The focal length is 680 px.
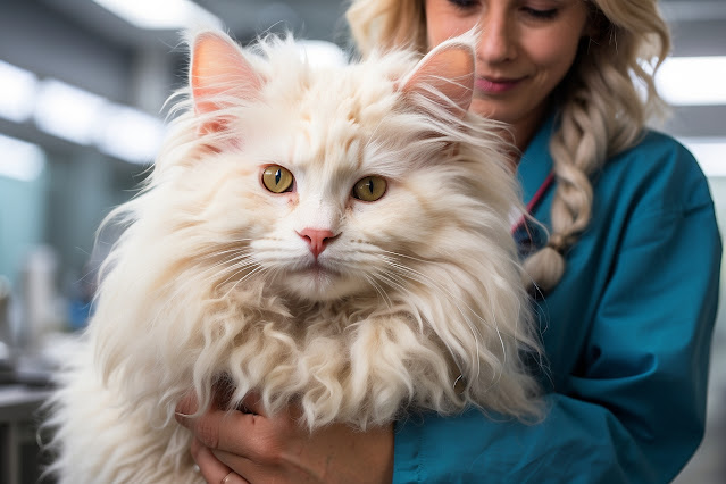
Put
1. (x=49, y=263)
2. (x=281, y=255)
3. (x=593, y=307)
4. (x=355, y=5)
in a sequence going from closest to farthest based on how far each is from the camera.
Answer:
(x=281, y=255), (x=593, y=307), (x=355, y=5), (x=49, y=263)

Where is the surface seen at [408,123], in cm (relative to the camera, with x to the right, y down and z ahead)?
(8, -20, 117)

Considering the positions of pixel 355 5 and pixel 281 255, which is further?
pixel 355 5

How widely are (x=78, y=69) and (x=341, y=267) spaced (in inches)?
226

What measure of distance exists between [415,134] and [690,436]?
81 cm

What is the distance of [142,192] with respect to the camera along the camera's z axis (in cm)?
132

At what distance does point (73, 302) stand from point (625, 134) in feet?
13.4

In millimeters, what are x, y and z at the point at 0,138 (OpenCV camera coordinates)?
(-2744, -787, 5176)

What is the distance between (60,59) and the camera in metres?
5.73

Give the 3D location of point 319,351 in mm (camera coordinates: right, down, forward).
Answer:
(-71, 181, 1128)

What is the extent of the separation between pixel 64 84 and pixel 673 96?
607cm

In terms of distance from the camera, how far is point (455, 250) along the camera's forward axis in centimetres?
113

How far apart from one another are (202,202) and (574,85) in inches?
39.4

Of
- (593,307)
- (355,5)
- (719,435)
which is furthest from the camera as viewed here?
(719,435)

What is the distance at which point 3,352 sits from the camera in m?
2.25

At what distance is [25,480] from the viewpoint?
5.67ft

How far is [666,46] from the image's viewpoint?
1641 mm

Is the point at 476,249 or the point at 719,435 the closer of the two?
the point at 476,249

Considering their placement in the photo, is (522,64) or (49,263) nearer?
(522,64)

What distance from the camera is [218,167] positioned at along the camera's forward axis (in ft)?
3.85

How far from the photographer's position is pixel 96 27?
20.2 feet

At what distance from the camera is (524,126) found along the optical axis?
1704 millimetres

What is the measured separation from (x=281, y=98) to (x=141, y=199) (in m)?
0.32
